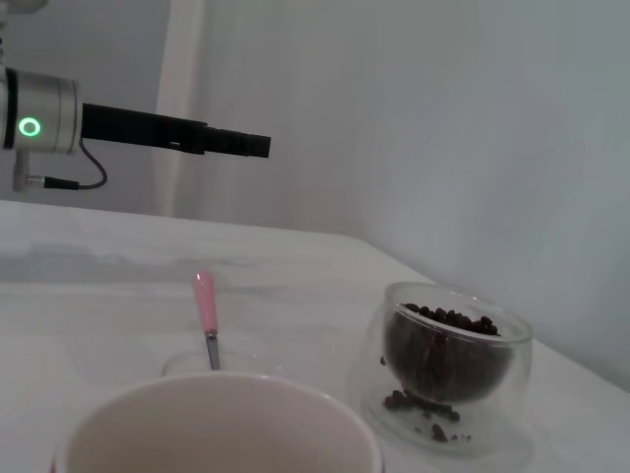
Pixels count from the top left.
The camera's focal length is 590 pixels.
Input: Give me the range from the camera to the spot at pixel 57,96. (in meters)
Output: 0.392 meters.
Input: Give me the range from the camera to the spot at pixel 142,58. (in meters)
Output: 1.316 meters.
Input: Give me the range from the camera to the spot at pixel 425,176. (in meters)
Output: 0.713 meters.
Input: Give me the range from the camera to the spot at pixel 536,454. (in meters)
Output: 0.355 meters.
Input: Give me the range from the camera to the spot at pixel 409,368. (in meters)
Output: 0.327 meters.
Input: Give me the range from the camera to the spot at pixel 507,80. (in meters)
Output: 0.609 meters.
